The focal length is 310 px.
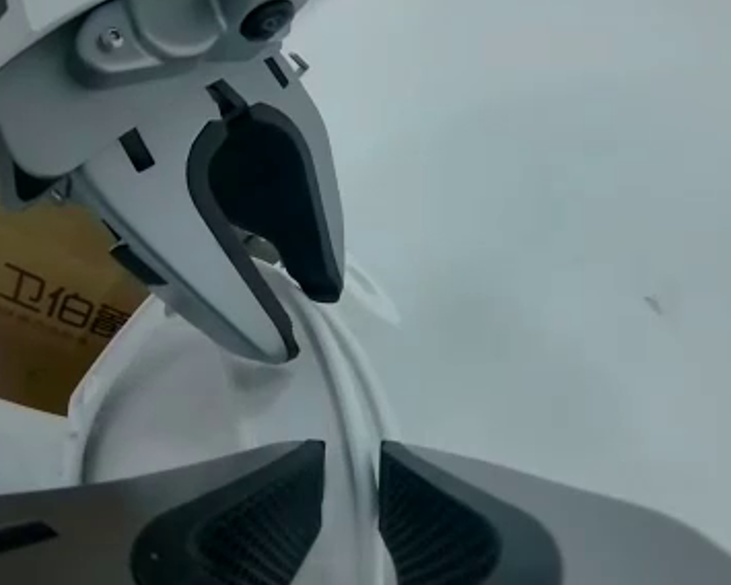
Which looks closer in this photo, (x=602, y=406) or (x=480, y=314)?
(x=602, y=406)

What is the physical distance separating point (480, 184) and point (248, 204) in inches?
16.80

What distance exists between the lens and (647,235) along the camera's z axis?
301 mm

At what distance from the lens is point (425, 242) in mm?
491

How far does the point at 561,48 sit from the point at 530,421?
693 millimetres

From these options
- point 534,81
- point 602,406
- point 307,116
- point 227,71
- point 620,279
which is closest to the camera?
point 227,71

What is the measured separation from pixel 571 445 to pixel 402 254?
356 millimetres

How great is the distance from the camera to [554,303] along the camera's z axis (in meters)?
0.342

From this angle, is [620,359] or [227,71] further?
[620,359]

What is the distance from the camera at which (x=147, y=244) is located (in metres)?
0.073

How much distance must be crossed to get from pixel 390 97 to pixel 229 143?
2.520ft

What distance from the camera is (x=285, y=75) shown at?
0.370ft

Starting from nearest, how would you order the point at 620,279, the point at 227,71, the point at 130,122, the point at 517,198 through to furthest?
1. the point at 130,122
2. the point at 227,71
3. the point at 620,279
4. the point at 517,198

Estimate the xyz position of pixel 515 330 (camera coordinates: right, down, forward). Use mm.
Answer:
(183, 46, 358)

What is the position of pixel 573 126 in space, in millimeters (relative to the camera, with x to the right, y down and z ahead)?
(330, -262, 410)

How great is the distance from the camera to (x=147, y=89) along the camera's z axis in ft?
0.215

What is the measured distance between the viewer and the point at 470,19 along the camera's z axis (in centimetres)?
70.2

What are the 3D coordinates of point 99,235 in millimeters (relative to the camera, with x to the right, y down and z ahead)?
(-371, -80, 355)

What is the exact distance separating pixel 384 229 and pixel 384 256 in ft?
0.192

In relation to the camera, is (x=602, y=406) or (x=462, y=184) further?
(x=462, y=184)

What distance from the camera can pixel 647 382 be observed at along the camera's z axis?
253 mm

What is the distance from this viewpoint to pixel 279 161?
5.03 inches

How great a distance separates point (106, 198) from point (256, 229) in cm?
9.0
